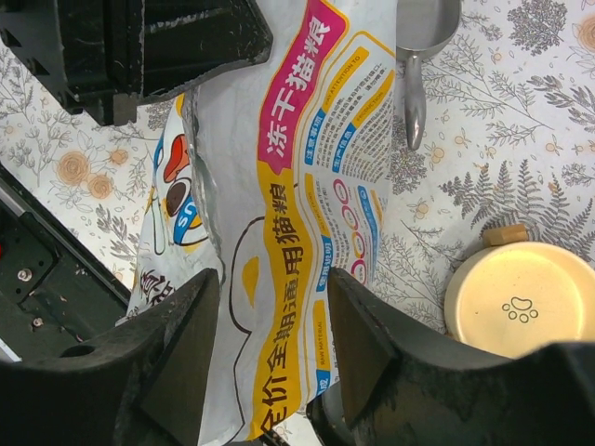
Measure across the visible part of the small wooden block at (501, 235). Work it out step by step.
Real span ≈ 4.1 cm
Endpoints: (482, 239), (526, 231)
Span in pixels = √((526 − 482)² + (239 − 231)²) = 45 px
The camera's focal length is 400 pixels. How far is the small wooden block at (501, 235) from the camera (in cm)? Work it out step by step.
Depth = focal length × real span ÷ span in pixels = 400 × 4.1 ÷ 45 = 36.4 cm
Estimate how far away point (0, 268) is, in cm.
44.9
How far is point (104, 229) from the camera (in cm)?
44.6
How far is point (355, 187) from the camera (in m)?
0.285
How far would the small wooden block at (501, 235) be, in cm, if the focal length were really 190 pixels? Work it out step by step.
Depth = focal length × real span ÷ span in pixels = 190 × 4.1 ÷ 45 = 17.3 cm
